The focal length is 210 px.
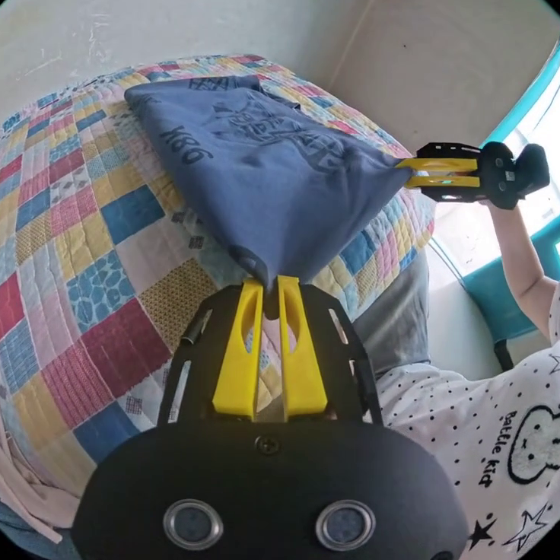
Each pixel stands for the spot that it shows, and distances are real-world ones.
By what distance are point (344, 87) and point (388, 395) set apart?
179.6 centimetres

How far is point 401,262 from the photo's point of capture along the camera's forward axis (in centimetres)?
38.2

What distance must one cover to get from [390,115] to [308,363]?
166.6 centimetres

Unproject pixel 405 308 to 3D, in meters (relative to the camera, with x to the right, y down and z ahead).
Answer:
(0.285, 0.065, 0.431)

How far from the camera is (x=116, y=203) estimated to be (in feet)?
0.743

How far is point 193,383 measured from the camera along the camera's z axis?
6.5cm

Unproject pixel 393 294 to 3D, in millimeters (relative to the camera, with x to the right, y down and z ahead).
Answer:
(254, 34, 436)

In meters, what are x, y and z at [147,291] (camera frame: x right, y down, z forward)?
(-0.138, 0.012, 0.197)

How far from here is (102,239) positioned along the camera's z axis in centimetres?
20.3

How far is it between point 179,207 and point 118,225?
0.084 m

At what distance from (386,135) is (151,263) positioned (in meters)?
0.709

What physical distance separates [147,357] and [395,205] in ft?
1.498

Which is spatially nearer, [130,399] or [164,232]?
[130,399]

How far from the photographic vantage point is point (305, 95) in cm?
51.3

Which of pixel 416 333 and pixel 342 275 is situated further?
pixel 416 333

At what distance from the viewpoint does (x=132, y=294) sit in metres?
0.191

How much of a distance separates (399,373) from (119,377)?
0.463 metres

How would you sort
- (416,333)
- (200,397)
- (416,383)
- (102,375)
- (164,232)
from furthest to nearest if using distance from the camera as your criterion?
(416,333), (416,383), (164,232), (102,375), (200,397)

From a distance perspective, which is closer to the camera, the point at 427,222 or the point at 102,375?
the point at 102,375

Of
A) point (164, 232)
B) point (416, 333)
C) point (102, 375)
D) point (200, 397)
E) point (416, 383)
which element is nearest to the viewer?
point (200, 397)

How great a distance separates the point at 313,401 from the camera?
0.062m

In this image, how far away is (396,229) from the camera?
1.174 ft

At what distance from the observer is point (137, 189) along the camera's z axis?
0.243 m
